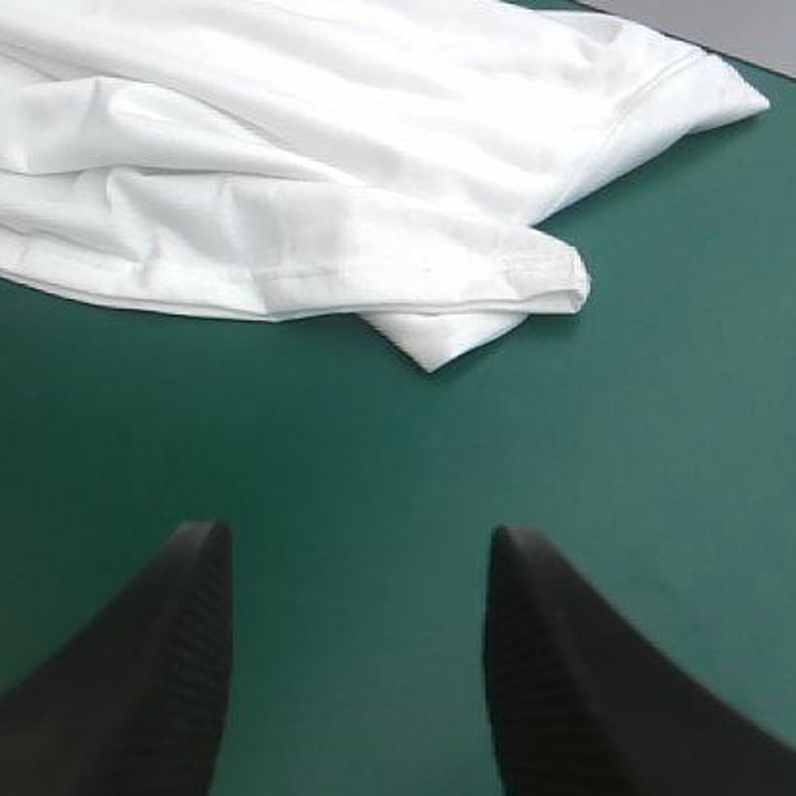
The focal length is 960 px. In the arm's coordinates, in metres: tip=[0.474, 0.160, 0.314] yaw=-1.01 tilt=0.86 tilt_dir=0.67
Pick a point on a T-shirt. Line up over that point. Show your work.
T-shirt: at (175, 134)
Going straight down, the gripper lands at: (431, 758)
Offset right in the picture ≈ -0.101 m
Offset up in the picture ≈ 0.243 m
Picture right, in the arm's axes = (cos(yaw), sin(yaw)) = (cos(-1.01), sin(-1.01)) = (0.532, -0.847)
Picture up, in the arm's axes = (-sin(yaw), cos(yaw)) = (0.847, 0.532)
Move = offset right · picture right + offset up · picture up = -0.101 · (0.532, -0.847) + 0.243 · (0.847, 0.532) = (0.152, 0.215) m
New position = tip + move = (0.474, 0.160) + (0.152, 0.215) = (0.626, 0.375) m
Distance to move = √(0.152² + 0.215²) = 0.263 m
Already lined up (within 0.02 m)? 0.263 ≥ 0.02, so no
